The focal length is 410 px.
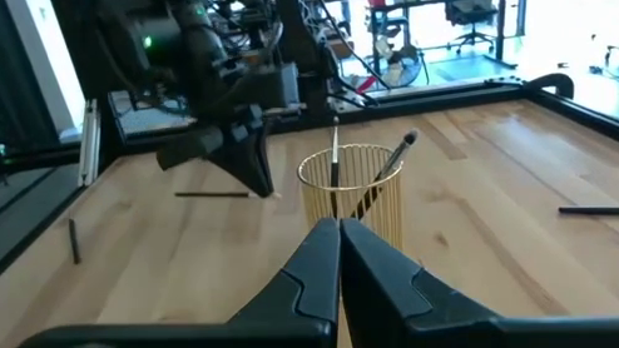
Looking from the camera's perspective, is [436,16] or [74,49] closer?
[74,49]

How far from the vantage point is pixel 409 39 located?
3.90 meters

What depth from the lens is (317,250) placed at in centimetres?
8.4

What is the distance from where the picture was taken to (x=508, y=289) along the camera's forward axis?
1.015 feet

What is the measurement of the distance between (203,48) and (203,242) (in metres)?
0.20

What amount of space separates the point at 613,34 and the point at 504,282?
14.657ft

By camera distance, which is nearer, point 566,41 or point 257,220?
point 257,220

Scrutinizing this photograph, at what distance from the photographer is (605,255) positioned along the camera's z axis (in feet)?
1.07

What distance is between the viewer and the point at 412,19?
3955 millimetres

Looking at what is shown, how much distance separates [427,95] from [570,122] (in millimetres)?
237

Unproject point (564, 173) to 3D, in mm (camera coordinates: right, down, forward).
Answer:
(285, -1, 454)

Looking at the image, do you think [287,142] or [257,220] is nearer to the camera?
[257,220]

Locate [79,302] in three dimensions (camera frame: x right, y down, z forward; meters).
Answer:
(-0.205, 0.115, 0.361)

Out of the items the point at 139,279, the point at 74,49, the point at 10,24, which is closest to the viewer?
the point at 139,279

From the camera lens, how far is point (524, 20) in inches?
159.12

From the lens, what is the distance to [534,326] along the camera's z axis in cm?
3.8

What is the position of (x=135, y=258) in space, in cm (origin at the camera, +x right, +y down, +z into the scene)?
(-17.7, 8.6, 41.3)

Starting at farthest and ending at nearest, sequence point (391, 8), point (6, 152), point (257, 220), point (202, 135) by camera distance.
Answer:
point (391, 8) > point (6, 152) > point (257, 220) > point (202, 135)

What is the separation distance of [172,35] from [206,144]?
99mm

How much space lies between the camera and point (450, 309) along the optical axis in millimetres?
62

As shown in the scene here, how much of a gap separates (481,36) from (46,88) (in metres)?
3.97

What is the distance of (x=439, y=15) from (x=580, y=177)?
157.41 inches

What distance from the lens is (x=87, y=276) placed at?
1.303 ft
